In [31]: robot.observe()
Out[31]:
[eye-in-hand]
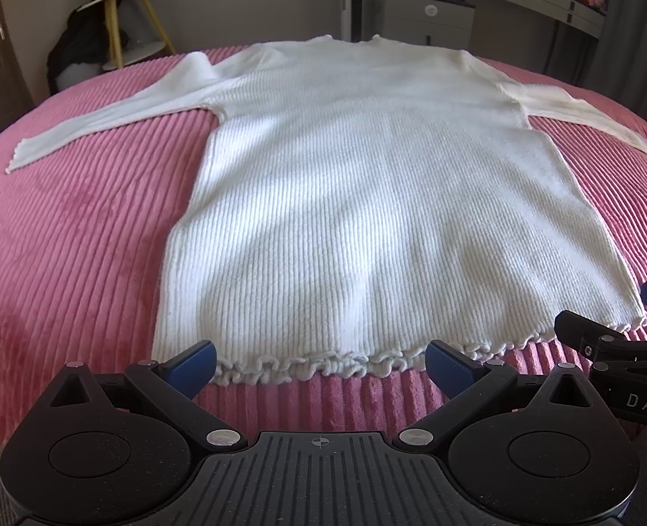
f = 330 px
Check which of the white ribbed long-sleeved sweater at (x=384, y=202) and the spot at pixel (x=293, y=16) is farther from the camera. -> spot at pixel (x=293, y=16)
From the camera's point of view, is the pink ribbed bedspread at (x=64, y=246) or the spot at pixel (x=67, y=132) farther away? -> spot at pixel (x=67, y=132)
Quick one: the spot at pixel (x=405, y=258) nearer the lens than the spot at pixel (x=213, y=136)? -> Yes.
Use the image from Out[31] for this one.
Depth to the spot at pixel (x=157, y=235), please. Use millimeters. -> 244
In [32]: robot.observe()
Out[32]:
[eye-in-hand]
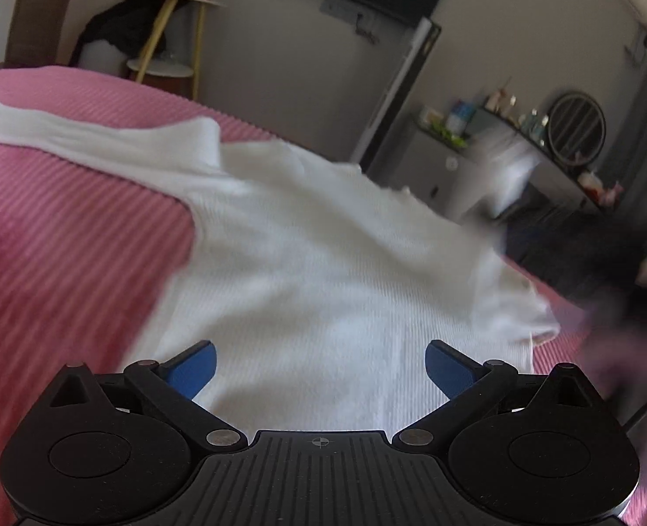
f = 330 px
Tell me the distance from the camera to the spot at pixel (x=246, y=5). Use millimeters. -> 1333
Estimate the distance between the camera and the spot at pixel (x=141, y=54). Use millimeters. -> 1299
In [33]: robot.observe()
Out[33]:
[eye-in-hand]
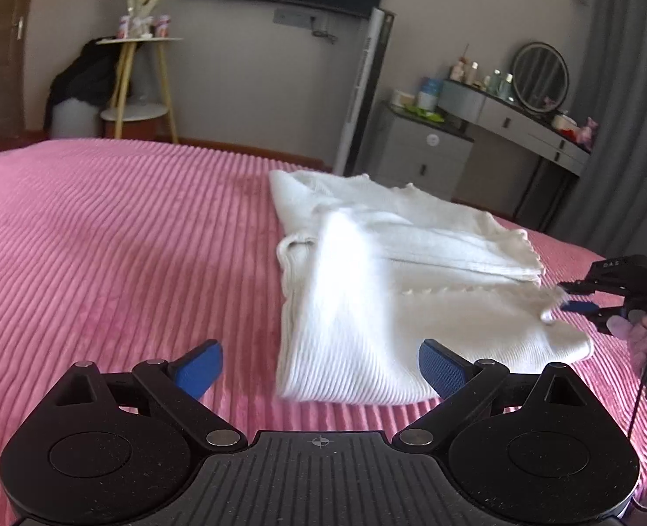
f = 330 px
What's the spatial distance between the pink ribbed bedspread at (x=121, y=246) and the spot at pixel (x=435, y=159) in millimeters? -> 1390
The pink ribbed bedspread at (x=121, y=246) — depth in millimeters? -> 299
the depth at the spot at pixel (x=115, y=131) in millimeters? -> 1294
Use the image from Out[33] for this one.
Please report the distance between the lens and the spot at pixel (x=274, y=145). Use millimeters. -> 1844
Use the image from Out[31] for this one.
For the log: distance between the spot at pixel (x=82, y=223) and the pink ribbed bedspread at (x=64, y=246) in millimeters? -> 30
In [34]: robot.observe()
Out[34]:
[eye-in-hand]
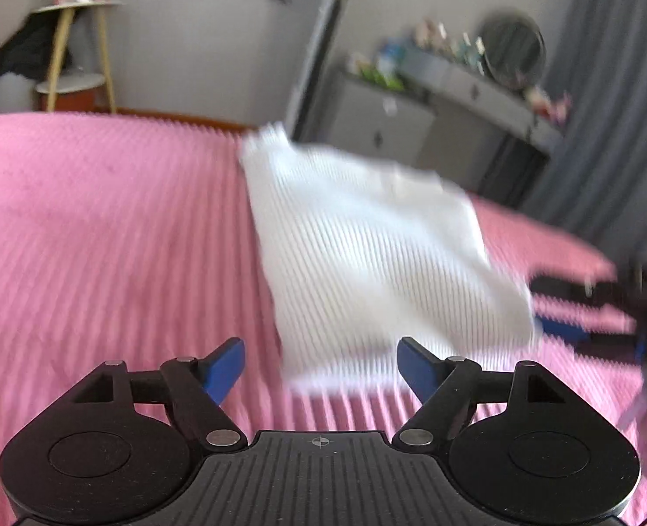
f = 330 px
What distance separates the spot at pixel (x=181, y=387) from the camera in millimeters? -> 80
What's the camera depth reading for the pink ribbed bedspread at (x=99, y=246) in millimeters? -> 208
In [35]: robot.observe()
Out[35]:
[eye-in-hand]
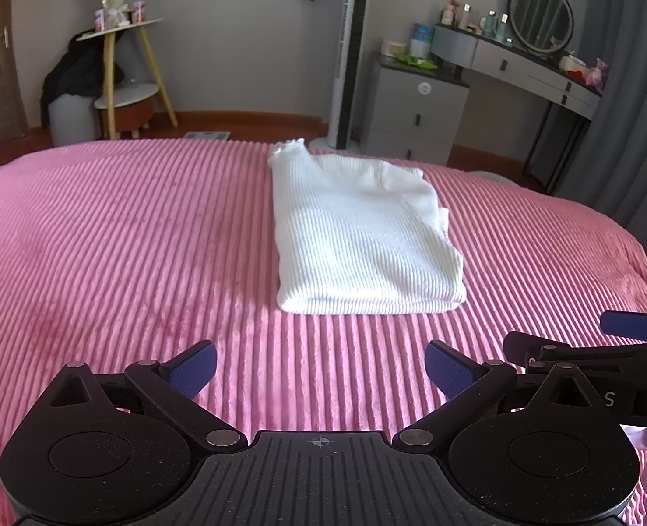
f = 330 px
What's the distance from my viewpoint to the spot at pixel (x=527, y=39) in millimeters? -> 1184
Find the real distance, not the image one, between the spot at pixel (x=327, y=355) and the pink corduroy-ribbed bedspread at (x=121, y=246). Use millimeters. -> 282
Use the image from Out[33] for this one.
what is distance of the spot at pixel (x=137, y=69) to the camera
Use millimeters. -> 1460
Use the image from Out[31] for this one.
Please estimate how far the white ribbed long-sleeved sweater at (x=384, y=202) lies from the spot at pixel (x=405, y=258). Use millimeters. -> 55
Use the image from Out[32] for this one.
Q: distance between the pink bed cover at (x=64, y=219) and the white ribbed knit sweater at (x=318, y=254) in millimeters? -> 230
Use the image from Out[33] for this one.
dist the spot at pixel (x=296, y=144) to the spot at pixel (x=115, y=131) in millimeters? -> 1029
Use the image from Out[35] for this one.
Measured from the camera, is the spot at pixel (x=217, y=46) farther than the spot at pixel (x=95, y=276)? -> Yes.
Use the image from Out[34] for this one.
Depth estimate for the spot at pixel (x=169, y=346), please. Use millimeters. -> 173
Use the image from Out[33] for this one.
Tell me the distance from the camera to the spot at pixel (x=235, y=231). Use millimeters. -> 370
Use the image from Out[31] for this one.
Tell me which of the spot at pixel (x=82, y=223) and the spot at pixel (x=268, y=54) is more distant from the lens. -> spot at pixel (x=268, y=54)
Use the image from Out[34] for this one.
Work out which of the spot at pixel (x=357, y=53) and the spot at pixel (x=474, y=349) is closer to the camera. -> spot at pixel (x=474, y=349)
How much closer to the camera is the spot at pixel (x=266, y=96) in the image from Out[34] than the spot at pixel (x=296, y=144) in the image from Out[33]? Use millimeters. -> 288
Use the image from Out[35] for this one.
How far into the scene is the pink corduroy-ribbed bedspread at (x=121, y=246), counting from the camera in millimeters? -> 353
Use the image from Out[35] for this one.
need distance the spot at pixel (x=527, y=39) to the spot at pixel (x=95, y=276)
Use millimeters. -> 2017
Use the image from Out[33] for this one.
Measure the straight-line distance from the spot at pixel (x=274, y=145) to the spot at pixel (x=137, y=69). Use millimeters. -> 1001
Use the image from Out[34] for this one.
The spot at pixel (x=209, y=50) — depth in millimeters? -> 1334
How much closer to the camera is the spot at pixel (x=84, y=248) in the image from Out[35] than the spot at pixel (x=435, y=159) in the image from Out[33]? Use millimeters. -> 1055
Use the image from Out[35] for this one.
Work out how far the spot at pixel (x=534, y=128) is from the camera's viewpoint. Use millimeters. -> 1618
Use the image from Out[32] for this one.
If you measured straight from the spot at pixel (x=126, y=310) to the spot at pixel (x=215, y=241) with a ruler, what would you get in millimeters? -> 95
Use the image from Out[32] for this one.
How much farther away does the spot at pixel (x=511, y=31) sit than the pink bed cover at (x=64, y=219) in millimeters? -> 952
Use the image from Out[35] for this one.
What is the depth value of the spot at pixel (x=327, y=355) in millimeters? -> 290
